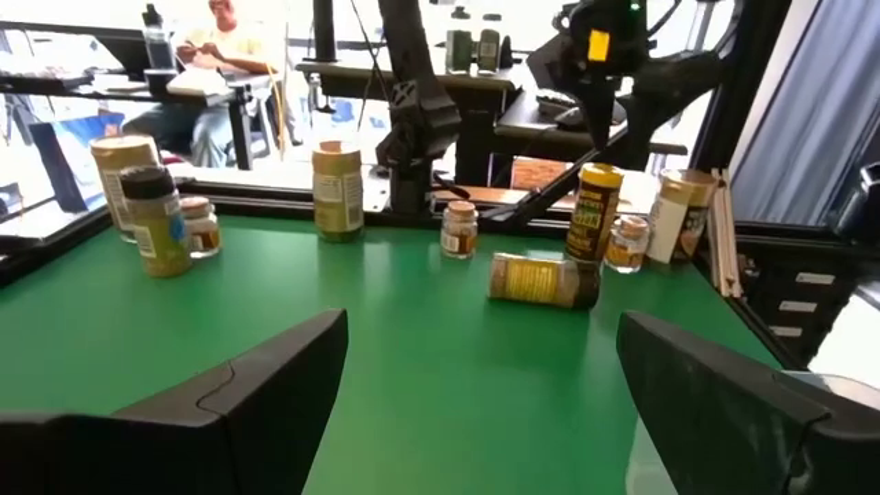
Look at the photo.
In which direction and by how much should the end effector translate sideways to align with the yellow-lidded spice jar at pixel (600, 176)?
158 mm right

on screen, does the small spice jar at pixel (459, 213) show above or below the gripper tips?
above

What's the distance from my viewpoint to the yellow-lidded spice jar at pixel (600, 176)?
about 484 mm

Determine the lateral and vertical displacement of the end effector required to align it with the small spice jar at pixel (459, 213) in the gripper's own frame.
6 mm right, 75 mm down

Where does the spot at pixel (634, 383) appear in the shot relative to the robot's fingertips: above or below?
below

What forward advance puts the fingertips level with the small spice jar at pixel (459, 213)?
about 386 mm

